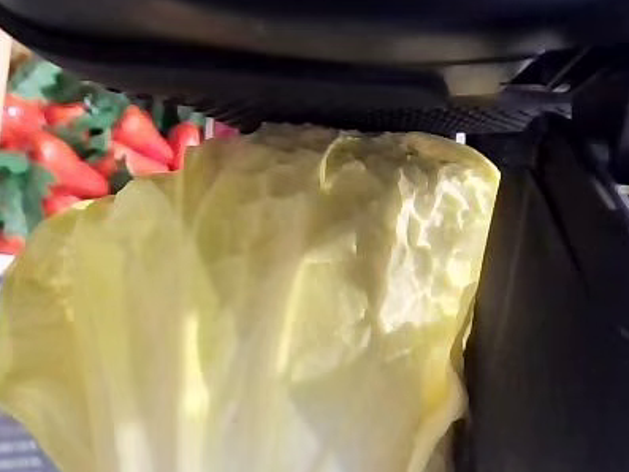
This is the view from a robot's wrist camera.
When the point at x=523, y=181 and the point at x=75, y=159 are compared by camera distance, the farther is the point at x=75, y=159.
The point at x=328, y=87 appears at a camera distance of 2.3 inches.
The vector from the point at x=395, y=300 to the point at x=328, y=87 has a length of 1.5 inches.
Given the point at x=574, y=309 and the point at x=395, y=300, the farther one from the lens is the point at x=395, y=300.
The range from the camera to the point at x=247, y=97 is 2.6 inches.
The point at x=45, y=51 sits 2.3 inches from the camera.
